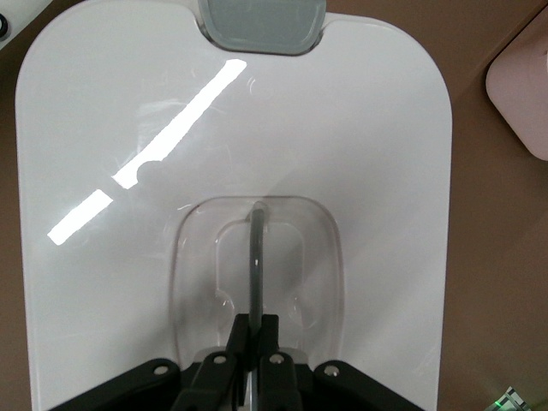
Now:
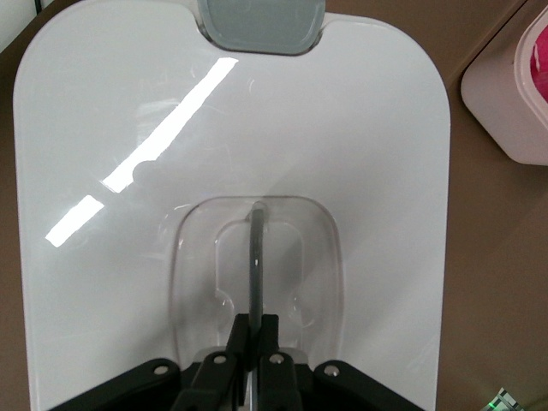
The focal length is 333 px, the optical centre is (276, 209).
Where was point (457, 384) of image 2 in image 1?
[464, 381]
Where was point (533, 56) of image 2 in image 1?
out of view
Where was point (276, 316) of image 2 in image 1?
on the gripper
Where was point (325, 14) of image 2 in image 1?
moved
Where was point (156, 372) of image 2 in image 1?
on the gripper
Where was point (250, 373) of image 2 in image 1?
on the gripper
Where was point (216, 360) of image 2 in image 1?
on the gripper
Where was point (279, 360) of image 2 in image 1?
on the gripper
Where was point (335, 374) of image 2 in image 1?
on the gripper
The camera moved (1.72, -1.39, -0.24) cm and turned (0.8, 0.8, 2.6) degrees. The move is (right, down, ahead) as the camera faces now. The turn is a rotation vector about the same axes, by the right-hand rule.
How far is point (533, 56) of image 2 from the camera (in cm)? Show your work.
In image 1: out of view, so can't triangulate
Depth by eye ≈ 37.7 cm
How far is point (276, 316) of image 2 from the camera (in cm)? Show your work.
In image 1: it moves with the camera, so can't triangulate
Depth by eye ≈ 15.7 cm
